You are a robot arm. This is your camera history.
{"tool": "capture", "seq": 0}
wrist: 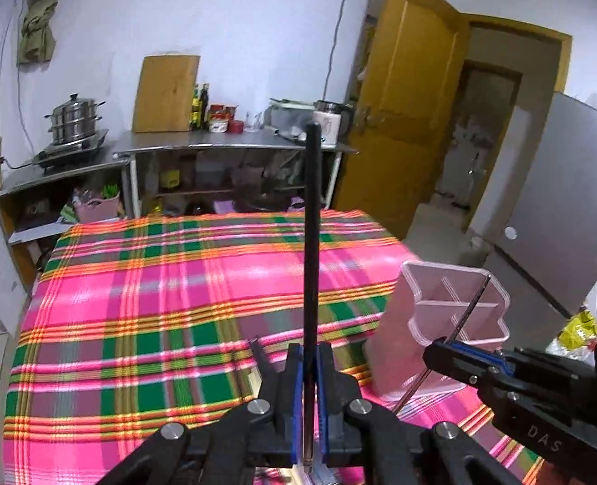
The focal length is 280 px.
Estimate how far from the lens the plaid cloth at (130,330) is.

approx. 30.7 centimeters

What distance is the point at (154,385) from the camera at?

approx. 25.3 centimeters

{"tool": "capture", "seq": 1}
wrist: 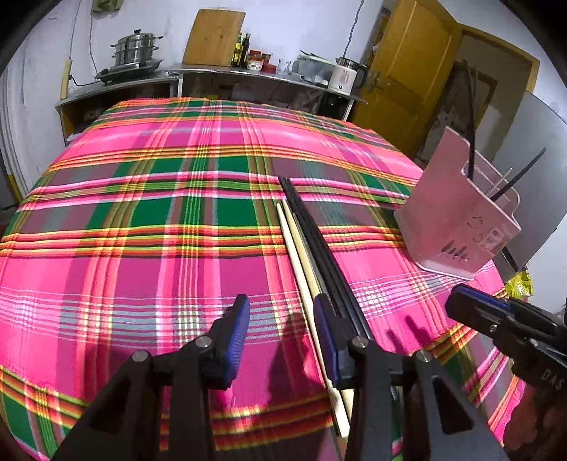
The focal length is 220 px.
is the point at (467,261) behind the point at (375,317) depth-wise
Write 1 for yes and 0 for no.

1

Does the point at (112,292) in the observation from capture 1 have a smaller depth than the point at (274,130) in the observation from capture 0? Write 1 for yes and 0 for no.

1

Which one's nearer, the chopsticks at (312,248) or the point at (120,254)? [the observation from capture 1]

the point at (120,254)

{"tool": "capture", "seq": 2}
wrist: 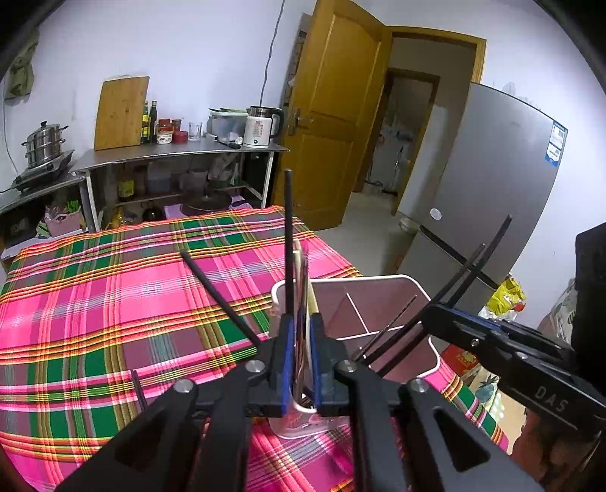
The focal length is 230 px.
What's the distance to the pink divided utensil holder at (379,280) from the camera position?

approx. 21.1 centimeters

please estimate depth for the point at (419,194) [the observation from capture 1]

approx. 21.8 centimeters

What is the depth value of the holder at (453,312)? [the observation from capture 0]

approx. 27.9 centimeters

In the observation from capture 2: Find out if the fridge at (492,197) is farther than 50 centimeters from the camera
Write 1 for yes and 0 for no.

1

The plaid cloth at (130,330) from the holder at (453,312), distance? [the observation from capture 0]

approx. 40.3 centimeters

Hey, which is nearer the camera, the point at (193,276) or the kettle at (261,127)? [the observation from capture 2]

the point at (193,276)

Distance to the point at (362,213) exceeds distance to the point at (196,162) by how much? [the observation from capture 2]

approx. 132.0 centimeters

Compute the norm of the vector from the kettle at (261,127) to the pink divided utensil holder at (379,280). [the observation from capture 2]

approx. 115.2 centimeters

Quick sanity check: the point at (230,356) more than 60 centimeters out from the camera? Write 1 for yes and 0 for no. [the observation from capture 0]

0

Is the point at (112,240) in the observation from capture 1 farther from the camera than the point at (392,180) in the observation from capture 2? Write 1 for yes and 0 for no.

0

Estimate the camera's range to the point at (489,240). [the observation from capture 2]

approx. 72.7 centimeters

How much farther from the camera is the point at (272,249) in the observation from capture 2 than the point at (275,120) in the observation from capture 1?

7.4 centimeters

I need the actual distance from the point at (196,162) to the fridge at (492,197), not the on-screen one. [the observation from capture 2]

approx. 161.6 centimeters

